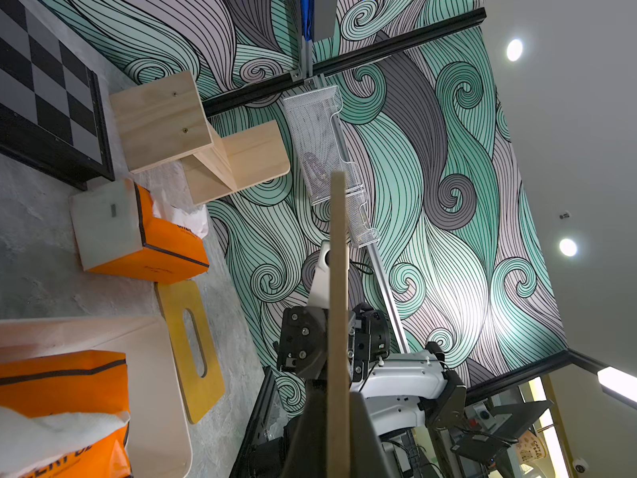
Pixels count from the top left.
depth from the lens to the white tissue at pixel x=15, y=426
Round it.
Somewhere near 14 centimeters.
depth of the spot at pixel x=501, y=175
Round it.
Somewhere near 82 centimeters.
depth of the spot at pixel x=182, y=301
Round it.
Somewhere near 46 centimeters.
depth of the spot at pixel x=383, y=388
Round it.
Somewhere near 44 centimeters.
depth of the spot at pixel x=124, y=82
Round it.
Somewhere near 51 centimeters.
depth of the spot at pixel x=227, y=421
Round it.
Somewhere near 47 centimeters.
